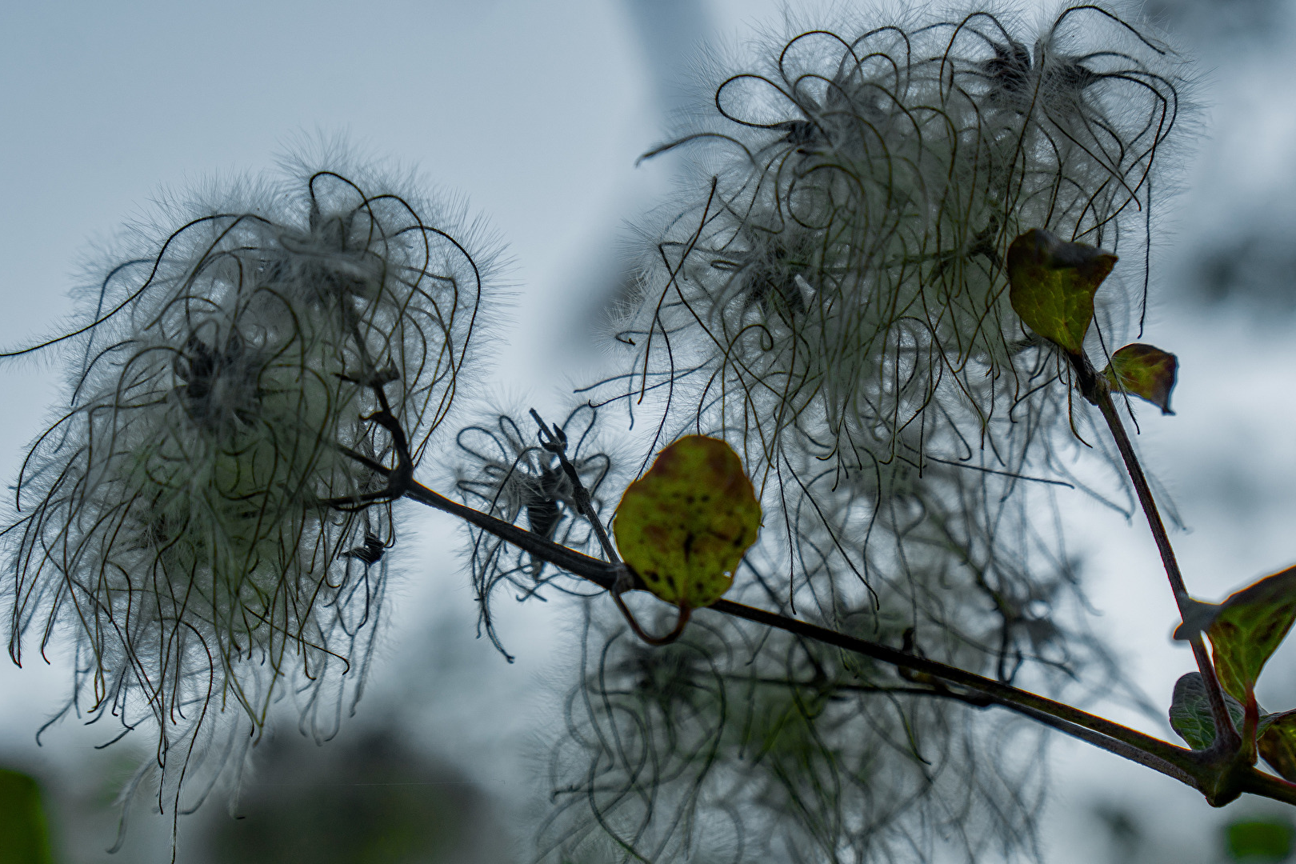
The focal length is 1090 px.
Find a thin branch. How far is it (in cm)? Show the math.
Location: (1164, 543)
Endpoints: (1084, 355), (1238, 749)
Span in pixels = √((1238 − 1084)² + (749 − 355)²) = 423 px
Physical span ≈ 5.6 cm
Distance = focal length × physical span / span in pixels = 1090 × 5.6 / 423 = 14.4 cm
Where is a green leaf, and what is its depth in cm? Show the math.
Location: (689, 522)
Endpoints: (668, 602), (710, 438)
Span in pixels = √((710 − 668)² + (602 − 438)²) = 169 px
Physical span ≈ 2.0 cm
Distance = focal length × physical span / span in pixels = 1090 × 2.0 / 169 = 12.9 cm
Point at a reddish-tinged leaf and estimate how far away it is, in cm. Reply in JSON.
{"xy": [1253, 623], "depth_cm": 13.8}
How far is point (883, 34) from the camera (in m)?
0.185
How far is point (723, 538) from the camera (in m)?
0.130
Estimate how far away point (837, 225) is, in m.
0.170
